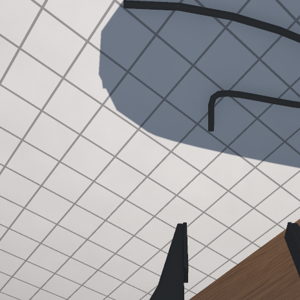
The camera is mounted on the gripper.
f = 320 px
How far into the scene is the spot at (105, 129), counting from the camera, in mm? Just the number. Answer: 335
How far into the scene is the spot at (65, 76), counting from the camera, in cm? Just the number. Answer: 30.8
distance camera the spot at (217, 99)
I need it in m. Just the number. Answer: 0.309
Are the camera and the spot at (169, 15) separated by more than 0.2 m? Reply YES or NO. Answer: YES
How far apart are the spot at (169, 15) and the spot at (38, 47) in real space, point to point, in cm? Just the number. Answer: 11.9
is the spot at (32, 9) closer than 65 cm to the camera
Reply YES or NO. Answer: YES
